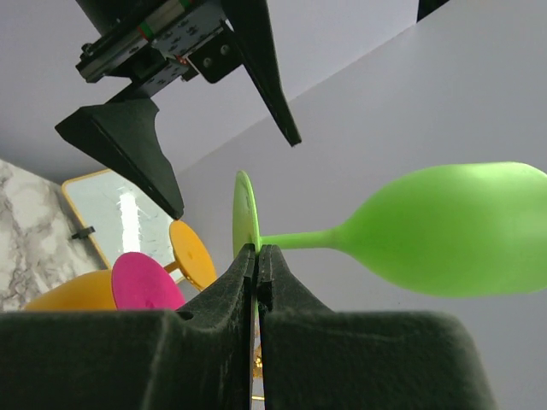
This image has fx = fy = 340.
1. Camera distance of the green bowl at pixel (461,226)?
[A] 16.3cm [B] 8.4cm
A
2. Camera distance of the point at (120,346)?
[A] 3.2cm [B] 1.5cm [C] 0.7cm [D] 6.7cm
A
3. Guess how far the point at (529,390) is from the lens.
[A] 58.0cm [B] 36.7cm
A
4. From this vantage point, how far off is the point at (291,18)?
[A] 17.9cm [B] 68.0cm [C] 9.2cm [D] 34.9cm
B
